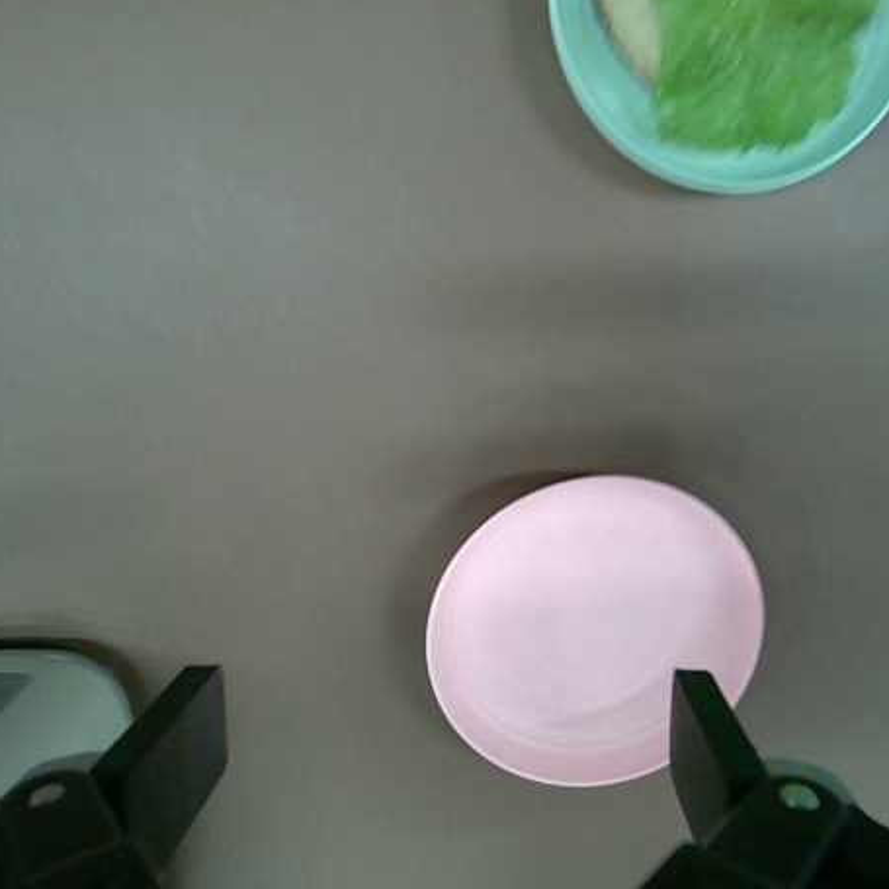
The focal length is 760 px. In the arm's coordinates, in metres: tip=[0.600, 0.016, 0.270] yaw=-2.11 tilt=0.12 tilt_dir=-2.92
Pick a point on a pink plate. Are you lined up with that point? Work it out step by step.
Pink plate: at (594, 628)
Spot straight below the gripper: (436, 456)
Error right in the image ~ 0.092 m
Error up in the image ~ -0.111 m
Image right, in the arm's axes = (cos(yaw), sin(yaw)) = (cos(-2.11), sin(-2.11)) = (-0.513, -0.858)
Image up, in the arm's axes = (-sin(yaw), cos(yaw)) = (0.858, -0.513)
Move = error right * image right + error up * image up = 0.092 * (-0.513, -0.858) + (-0.111) * (0.858, -0.513) = (-0.142, -0.022) m
Goal = tip + move = (0.600, 0.016) + (-0.142, -0.022) = (0.458, -0.006) m
Distance to move = sqrt((-0.142)**2 + (-0.022)**2) = 0.144 m
Lined up (within 0.02 m)? 0.144 >= 0.02, so no
